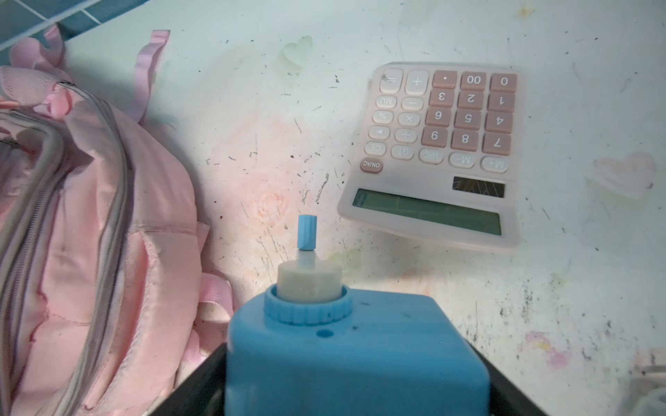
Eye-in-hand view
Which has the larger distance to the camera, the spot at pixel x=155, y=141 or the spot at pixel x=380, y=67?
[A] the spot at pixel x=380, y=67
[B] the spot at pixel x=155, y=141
[B] the spot at pixel x=155, y=141
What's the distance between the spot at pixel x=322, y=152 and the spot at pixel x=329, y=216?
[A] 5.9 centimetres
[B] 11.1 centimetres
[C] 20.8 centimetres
[A] 5.9 centimetres
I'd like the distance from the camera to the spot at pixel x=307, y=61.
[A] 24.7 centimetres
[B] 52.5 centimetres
[A] 24.7 centimetres
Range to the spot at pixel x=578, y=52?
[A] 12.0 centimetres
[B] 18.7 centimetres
[B] 18.7 centimetres
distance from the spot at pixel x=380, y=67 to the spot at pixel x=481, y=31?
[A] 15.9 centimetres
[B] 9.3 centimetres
[B] 9.3 centimetres
